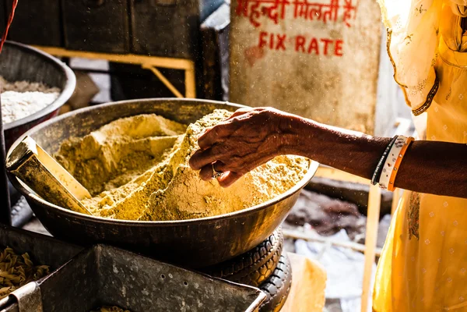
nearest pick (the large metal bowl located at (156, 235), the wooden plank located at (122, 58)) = The large metal bowl
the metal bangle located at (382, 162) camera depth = 101.2 centimetres
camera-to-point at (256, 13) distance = 193.6 centimetres
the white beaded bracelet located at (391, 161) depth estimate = 100.9 centimetres
